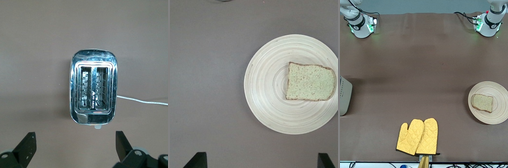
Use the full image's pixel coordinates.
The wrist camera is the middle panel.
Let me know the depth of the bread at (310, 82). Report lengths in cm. about 57.2 centimetres
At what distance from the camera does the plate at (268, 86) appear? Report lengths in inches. about 23.6 inches
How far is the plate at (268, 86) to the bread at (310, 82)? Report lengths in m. about 0.134 metres
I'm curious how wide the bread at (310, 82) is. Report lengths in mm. about 145 millimetres
